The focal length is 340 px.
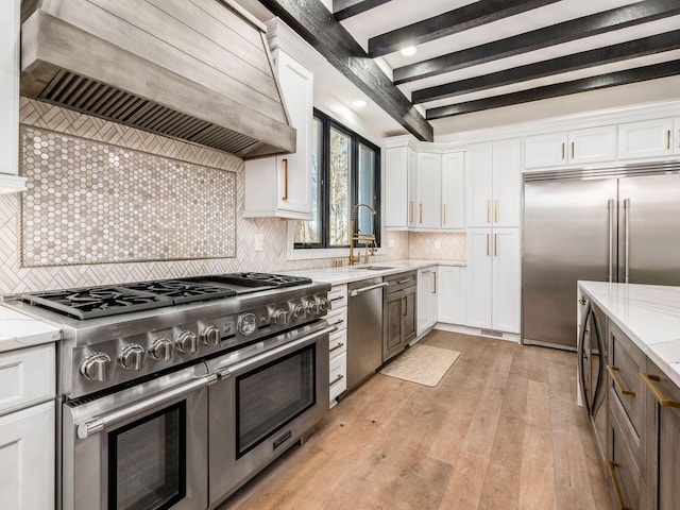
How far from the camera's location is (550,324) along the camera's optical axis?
3.82 meters

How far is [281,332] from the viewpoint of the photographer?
5.86 ft

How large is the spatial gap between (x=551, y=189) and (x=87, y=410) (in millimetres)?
4298

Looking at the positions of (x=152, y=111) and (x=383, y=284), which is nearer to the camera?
(x=152, y=111)

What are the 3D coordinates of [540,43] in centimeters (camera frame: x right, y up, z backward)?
(166, 176, -286)

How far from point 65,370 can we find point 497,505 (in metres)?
1.82

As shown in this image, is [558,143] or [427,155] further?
[427,155]

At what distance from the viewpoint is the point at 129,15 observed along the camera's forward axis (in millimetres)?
1388

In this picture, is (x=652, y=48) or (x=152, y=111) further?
(x=652, y=48)

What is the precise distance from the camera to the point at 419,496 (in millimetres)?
1630

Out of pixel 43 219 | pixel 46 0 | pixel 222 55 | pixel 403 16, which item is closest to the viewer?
pixel 46 0

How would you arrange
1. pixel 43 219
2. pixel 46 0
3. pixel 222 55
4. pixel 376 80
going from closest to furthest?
pixel 46 0 → pixel 43 219 → pixel 222 55 → pixel 376 80

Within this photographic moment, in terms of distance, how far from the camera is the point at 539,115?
14.3 ft

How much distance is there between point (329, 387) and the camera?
2.29m

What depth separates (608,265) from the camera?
11.5 ft

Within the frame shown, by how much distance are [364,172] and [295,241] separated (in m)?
1.70

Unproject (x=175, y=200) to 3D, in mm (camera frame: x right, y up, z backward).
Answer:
(-951, 317, -1997)

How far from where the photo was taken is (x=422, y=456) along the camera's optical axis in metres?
1.94

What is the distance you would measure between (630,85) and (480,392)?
381 centimetres

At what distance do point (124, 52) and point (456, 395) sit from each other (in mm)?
2887

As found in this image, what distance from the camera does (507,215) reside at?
162 inches

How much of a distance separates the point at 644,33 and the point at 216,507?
453cm

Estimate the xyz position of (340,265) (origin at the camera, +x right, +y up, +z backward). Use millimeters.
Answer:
(6, -108, -3693)
